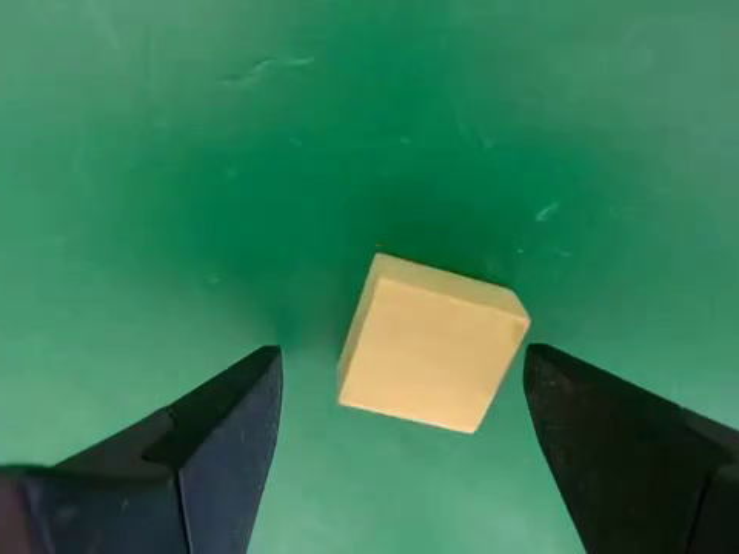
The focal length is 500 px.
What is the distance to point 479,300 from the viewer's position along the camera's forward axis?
0.100m

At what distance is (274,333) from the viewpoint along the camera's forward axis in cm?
11.8

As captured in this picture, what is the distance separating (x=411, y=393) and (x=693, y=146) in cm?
7.5

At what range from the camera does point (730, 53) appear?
9.2 cm

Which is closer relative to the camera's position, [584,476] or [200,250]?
[584,476]

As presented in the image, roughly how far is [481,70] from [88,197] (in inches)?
3.29

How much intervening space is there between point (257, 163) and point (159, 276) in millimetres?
36

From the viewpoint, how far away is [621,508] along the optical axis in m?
0.074

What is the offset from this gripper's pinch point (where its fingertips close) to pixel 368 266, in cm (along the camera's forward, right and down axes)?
(0.1, -0.7, -2.1)

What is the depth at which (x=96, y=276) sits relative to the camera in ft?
0.362

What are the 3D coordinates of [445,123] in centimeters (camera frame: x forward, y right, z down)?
(9.7, 1.5, -3.0)

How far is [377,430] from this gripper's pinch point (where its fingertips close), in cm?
3.3

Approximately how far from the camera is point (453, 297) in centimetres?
9.8

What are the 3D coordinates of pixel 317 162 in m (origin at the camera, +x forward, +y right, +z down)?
(0.100, -0.011, -0.023)

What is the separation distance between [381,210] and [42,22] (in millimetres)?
72

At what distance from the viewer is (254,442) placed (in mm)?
85

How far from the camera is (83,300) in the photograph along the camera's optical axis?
0.113 meters

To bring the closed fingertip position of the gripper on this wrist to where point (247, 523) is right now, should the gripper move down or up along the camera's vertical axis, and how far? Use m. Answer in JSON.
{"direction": "down", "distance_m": 0.023}

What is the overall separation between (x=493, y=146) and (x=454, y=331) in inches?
1.48

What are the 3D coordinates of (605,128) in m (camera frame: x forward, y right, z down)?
(0.098, 0.046, -0.029)

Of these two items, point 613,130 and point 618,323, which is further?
point 618,323

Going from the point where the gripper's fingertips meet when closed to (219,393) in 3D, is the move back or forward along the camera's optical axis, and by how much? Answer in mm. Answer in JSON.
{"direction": "back", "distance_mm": 31}

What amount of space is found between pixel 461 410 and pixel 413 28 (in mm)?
77

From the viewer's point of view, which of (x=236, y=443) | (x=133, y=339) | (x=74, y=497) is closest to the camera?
(x=74, y=497)

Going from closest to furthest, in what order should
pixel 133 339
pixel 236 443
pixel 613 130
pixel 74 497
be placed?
pixel 74 497 → pixel 236 443 → pixel 613 130 → pixel 133 339

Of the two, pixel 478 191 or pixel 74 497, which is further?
pixel 478 191

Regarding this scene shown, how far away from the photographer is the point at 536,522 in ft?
0.494
